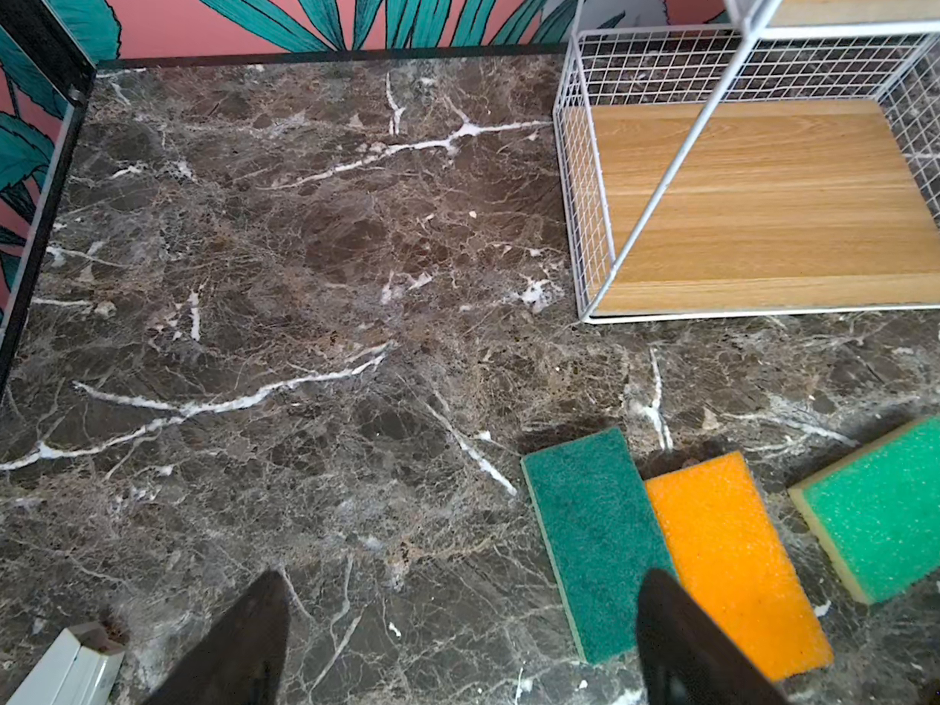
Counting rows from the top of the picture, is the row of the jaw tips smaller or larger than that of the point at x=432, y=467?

larger

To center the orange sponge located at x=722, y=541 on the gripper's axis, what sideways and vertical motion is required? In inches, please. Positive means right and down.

[6.6, 6.8]

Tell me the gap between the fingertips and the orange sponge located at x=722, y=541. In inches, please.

11.3

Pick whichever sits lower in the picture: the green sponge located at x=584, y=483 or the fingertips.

the fingertips

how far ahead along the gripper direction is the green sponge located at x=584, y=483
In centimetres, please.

18.2

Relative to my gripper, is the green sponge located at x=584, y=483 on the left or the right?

right

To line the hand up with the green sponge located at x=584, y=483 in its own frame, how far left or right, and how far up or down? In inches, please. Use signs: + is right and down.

[3.4, 5.9]

